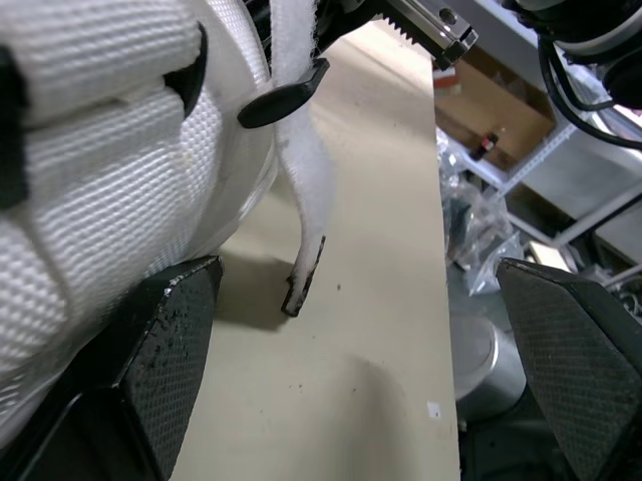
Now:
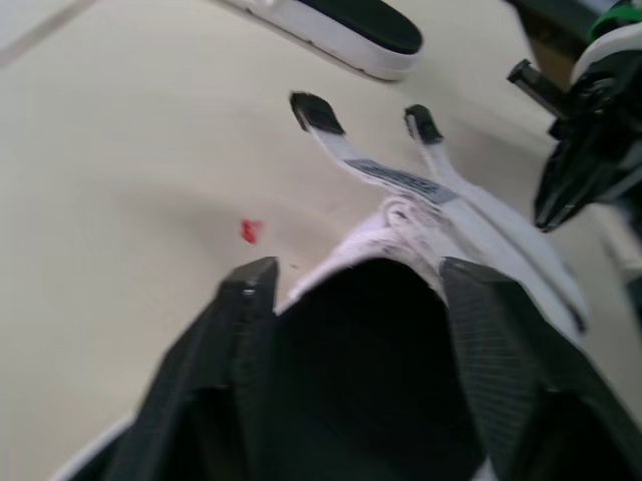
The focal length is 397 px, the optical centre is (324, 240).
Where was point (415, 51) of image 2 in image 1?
out of view
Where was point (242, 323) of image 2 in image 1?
on the gripper
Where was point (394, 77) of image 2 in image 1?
out of view
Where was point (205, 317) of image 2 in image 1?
on the gripper
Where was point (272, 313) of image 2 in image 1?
on the gripper
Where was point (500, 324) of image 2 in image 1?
on the gripper
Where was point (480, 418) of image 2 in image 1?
on the gripper
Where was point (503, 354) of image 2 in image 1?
on the gripper
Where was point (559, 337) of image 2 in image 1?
on the gripper
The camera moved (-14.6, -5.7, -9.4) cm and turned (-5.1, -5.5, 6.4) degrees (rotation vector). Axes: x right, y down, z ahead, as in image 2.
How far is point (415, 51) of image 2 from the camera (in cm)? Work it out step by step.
In image 1: out of view, so can't triangulate
Estimated depth ≈ 30.2 cm
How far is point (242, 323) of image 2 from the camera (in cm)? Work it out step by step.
In image 1: it moves with the camera, so can't triangulate
Estimated depth ≈ 7.0 cm
